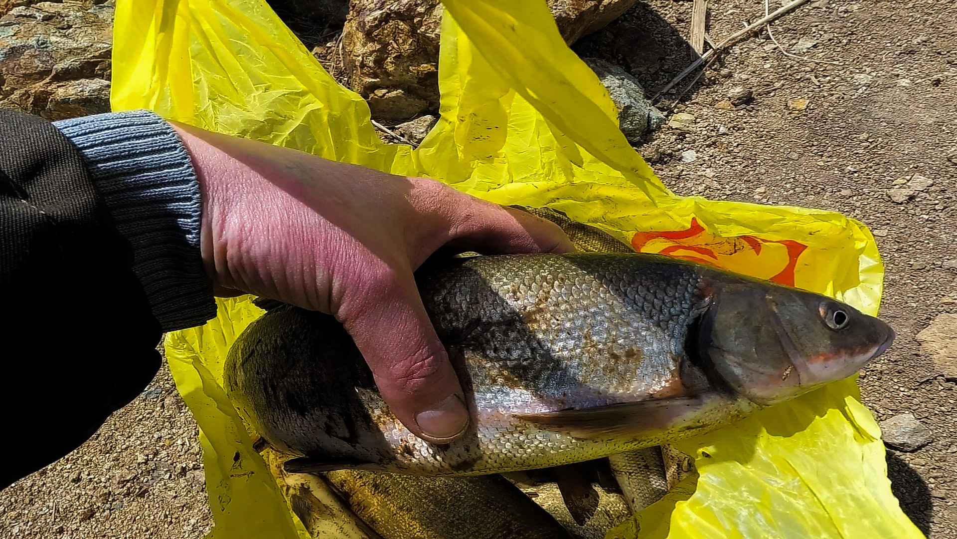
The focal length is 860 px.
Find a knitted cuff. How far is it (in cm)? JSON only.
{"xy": [151, 206], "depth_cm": 33.9}
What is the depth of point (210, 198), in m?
0.348
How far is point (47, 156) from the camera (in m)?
0.297
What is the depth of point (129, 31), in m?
0.439
